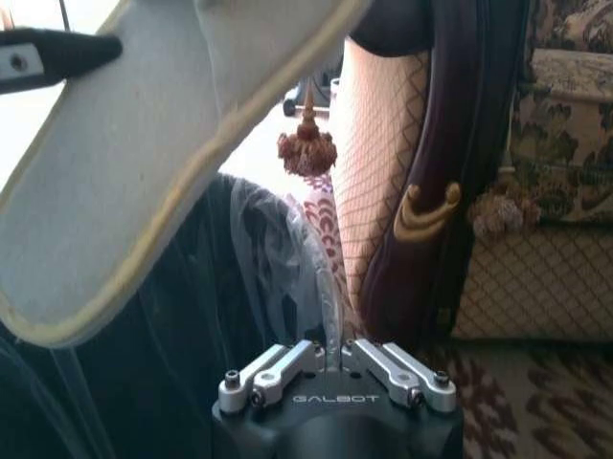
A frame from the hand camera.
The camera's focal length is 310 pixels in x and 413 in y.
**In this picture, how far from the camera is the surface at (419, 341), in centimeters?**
63.1 centimeters

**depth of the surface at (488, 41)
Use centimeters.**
43.2 centimeters

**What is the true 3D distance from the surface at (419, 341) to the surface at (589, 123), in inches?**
15.0 inches

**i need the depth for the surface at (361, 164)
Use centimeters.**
72.0 centimeters

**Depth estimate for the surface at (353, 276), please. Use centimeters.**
62.8 centimeters

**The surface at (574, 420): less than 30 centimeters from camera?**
nope

